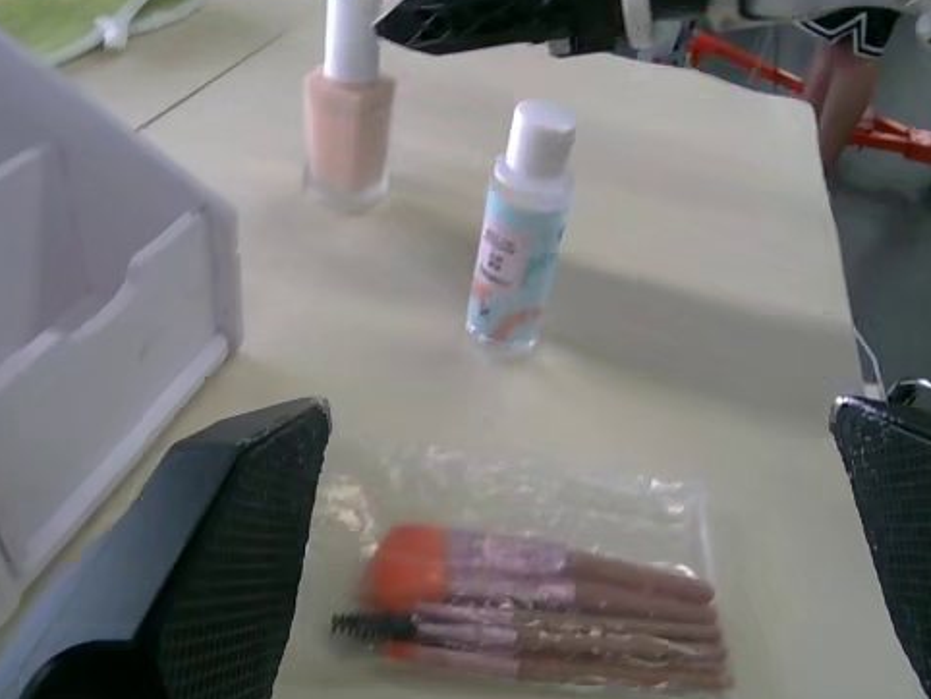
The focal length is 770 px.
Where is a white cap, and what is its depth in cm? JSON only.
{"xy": [352, 51], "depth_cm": 34.1}
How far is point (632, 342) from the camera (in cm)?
34.5
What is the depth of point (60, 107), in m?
0.23
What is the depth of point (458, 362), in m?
0.32
